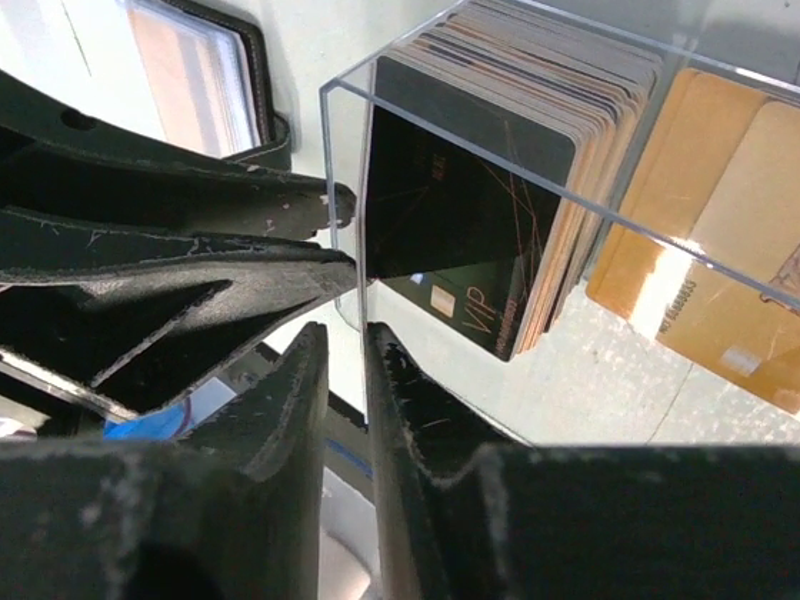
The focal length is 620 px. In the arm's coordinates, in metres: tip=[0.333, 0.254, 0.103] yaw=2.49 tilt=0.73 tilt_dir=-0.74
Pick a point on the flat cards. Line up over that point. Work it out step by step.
Flat cards: pixel (795, 200)
Where the gripper would land: (443, 241)
Error right in the picture: about 0.066 m
Error up in the picture: about 0.022 m
Picture right, in the arm's axes = (cos(yaw), sin(yaw)) = (cos(2.49), sin(2.49)) = (-0.795, 0.606)
Picture up, in the arm's axes = (-sin(yaw), cos(yaw)) = (-0.606, -0.795)
Move = error right * picture right + error up * picture up = 0.066 * (-0.795, 0.606) + 0.022 * (-0.606, -0.795) = (-0.066, 0.023) m
Target = tip + move = (0.333, 0.254) + (-0.066, 0.023) = (0.267, 0.277) m
Length of the move = sqrt((-0.066)^2 + 0.023^2) = 0.070 m
Lined up before the move (within 0.02 m)? 0.070 >= 0.02, so no
